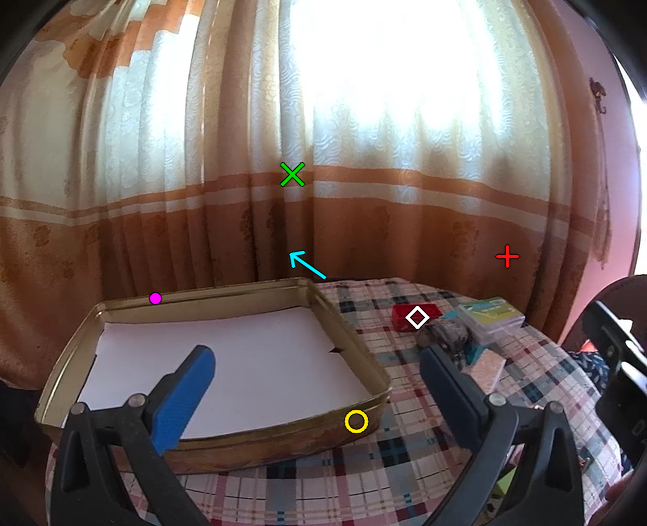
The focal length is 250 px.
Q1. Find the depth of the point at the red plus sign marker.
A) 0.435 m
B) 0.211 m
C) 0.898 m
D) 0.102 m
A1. A

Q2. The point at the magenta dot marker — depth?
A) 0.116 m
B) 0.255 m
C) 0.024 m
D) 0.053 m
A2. B

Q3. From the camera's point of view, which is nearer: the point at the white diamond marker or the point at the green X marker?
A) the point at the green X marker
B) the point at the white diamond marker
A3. B

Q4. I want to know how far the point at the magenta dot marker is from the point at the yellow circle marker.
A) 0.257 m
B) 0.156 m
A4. A

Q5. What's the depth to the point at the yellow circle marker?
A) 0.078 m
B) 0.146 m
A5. B

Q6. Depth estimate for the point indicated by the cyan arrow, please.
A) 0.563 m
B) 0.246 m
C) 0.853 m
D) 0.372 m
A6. A

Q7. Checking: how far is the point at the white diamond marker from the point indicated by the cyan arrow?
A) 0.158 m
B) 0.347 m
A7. B

